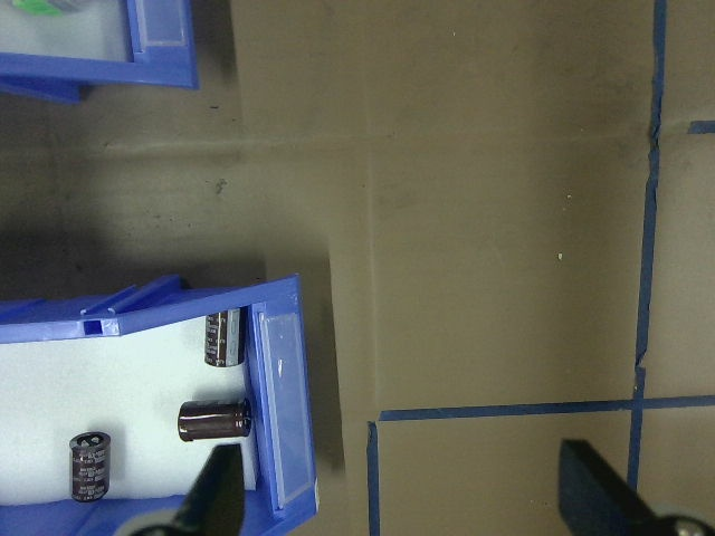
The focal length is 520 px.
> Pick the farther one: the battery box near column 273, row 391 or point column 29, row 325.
The battery box near column 273, row 391.
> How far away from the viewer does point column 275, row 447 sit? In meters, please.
0.38 meters.
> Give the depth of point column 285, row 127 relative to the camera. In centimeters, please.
41 centimeters.
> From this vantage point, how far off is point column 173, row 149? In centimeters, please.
42 centimeters.
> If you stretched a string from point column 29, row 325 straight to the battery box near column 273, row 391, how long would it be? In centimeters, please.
16 centimeters.
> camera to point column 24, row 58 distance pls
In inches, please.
12 inches.
